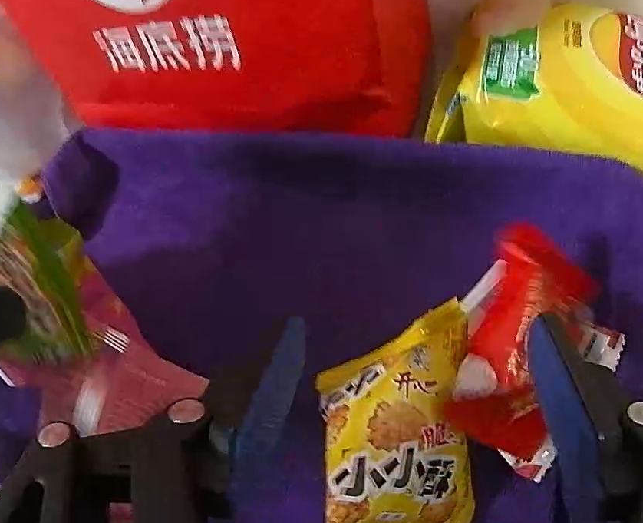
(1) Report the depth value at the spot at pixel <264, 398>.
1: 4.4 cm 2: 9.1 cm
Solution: 2
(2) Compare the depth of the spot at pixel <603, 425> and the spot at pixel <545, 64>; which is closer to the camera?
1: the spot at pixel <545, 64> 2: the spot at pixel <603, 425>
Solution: 2
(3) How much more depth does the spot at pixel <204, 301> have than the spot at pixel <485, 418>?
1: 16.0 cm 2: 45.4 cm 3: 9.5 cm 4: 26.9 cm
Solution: 3
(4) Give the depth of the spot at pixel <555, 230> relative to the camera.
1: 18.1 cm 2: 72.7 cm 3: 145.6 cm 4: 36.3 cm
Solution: 1
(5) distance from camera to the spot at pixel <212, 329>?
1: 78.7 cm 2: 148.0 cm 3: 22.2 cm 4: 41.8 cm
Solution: 3
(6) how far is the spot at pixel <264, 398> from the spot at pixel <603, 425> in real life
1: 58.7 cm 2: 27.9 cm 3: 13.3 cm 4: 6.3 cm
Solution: 4
